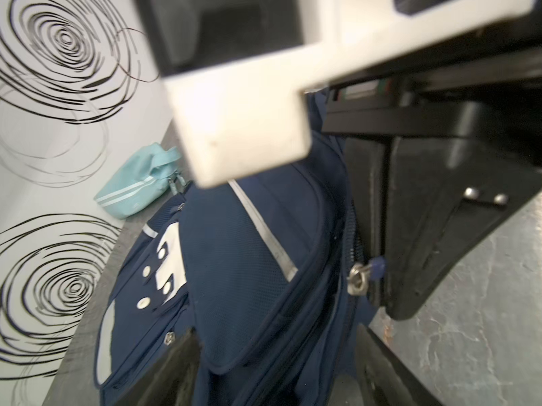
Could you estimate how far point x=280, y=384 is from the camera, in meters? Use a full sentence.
The distance between the lens and point x=280, y=384 is 0.147 meters.
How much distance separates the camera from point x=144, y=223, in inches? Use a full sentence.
The estimated depth of point x=144, y=223 from the camera is 20.1 inches.
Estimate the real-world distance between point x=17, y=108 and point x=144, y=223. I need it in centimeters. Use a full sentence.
A straight line from point x=17, y=108 to point x=144, y=223 would be 30.4 centimeters long.
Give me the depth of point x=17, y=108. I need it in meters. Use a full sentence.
Point x=17, y=108 sits 0.458 meters from the camera.
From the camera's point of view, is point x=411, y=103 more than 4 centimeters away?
Yes.
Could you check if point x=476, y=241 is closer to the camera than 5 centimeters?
No.
